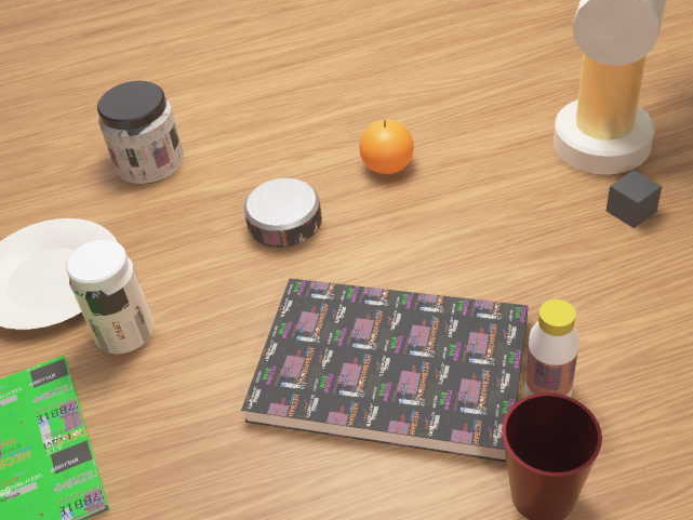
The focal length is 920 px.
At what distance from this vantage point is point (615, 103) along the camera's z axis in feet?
3.297

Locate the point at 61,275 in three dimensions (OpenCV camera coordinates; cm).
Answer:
(-31.5, 1.7, 101.2)

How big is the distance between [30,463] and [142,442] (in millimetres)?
101

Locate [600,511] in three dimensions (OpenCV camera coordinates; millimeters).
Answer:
(212, 210, 767)

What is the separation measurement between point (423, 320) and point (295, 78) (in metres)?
0.478

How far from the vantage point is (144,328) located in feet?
3.023

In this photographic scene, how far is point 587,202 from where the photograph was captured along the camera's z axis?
40.34 inches

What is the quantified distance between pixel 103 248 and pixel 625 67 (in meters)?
0.569

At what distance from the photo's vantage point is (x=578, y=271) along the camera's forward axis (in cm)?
95.5

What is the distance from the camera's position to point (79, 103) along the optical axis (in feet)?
4.083

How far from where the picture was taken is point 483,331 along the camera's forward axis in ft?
2.905

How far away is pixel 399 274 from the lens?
974 mm

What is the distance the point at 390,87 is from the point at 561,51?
235mm

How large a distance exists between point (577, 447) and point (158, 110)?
60.3 centimetres

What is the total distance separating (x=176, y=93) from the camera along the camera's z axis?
1.240 metres

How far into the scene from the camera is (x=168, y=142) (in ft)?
3.563

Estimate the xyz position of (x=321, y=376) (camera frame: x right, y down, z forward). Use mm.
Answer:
(-23, 110, 864)
